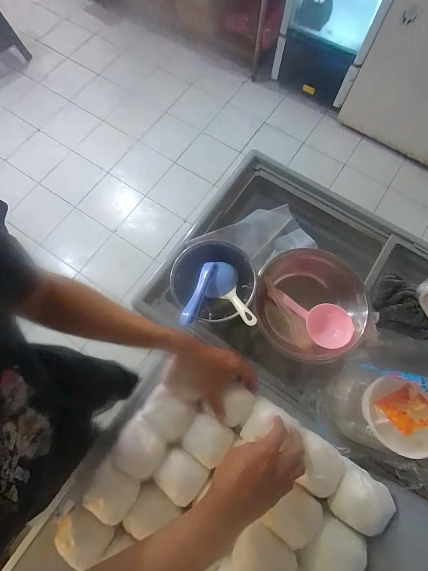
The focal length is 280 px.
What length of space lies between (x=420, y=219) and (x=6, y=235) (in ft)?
6.564

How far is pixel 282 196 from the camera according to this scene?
0.803 m

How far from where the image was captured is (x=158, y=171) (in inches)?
68.11

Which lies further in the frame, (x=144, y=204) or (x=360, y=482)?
(x=144, y=204)

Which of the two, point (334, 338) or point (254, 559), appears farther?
point (334, 338)

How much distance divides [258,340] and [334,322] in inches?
9.38

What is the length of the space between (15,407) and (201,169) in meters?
1.673

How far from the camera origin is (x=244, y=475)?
342mm

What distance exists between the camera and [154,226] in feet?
5.340

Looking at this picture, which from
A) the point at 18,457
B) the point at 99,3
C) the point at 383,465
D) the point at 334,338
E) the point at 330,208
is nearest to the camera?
the point at 18,457

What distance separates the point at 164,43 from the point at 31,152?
3.813 feet

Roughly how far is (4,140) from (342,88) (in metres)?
2.136

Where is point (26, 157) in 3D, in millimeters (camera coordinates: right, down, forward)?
(-1210, -828, 1776)

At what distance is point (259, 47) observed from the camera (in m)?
1.670

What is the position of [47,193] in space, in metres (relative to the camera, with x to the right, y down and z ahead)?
(-1.047, -0.575, 1.730)

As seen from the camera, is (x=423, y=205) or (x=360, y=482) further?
(x=423, y=205)

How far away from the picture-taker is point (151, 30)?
1859mm

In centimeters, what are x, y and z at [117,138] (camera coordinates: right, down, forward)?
(-63.3, -95.7, 180.1)

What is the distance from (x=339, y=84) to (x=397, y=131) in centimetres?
44.8

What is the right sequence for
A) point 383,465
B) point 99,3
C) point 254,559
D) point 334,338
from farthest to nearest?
point 99,3 > point 334,338 > point 383,465 > point 254,559

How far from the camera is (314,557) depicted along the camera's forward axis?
15.81 inches

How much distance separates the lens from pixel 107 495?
0.439 metres

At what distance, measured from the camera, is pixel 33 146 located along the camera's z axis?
1.772 meters
